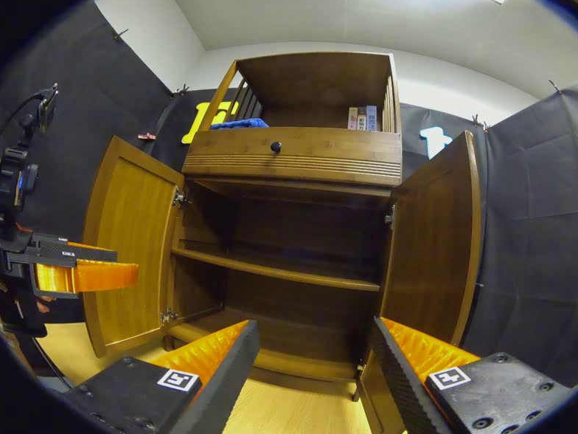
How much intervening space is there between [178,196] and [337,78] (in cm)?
76.0

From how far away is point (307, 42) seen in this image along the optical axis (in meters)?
1.657

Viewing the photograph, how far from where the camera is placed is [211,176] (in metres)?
0.600

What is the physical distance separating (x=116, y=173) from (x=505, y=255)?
1.397 metres

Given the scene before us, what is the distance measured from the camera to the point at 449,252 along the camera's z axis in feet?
0.706

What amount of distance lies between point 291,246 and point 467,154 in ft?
2.477

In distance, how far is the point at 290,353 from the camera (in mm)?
583

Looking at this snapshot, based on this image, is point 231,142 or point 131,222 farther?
point 231,142

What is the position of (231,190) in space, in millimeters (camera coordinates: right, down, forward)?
(-181, -94, 714)

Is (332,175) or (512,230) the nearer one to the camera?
(332,175)

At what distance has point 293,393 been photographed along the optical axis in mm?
453

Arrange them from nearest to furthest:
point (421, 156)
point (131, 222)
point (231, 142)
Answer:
point (131, 222)
point (231, 142)
point (421, 156)

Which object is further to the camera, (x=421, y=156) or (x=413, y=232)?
(x=421, y=156)

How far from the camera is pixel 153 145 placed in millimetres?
1174

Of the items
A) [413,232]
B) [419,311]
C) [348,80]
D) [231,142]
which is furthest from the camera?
[348,80]

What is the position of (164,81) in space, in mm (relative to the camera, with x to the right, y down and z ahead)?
(-1092, -1276, 1482)

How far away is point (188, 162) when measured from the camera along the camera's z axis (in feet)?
2.025

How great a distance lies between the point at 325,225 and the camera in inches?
34.72

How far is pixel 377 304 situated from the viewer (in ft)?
1.546

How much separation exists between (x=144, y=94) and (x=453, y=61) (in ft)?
8.647

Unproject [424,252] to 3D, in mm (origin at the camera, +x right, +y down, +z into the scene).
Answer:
(189, 57, 289)

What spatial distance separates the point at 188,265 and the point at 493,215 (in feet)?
4.350

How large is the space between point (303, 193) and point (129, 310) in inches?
22.35
